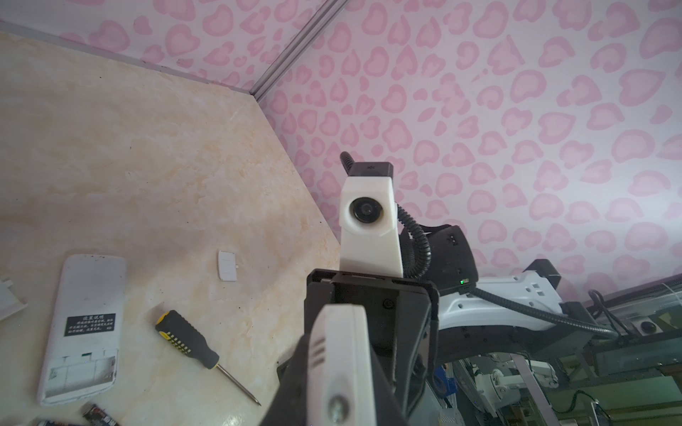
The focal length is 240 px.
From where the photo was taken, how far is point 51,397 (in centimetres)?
21.0

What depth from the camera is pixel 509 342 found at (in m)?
0.293

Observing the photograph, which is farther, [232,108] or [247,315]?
[232,108]

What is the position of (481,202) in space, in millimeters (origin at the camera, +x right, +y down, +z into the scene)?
(424, -26, 676)

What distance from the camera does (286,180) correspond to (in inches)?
27.55

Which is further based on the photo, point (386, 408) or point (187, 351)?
point (187, 351)

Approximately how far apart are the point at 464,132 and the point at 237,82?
67.5cm

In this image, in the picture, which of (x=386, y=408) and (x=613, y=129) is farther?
(x=613, y=129)

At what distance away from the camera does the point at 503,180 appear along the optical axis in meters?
0.644

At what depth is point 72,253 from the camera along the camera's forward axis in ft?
0.894

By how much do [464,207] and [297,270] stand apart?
0.506 meters

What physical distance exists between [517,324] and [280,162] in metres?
0.634

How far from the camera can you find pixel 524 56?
0.570 m

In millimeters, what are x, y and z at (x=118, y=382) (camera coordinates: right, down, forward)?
(-230, 171, 256)

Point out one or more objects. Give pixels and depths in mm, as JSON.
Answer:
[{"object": "small white cover", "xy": [226, 265], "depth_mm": 418}]

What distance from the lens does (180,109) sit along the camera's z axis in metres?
0.498

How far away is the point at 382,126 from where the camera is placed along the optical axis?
718 millimetres

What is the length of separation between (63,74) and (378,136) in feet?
2.160
